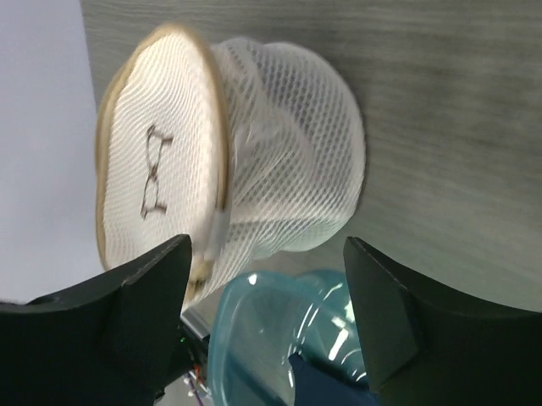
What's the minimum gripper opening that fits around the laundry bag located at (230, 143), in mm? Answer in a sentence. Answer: To fit around the laundry bag located at (230, 143), the fingers should spread 194 mm.
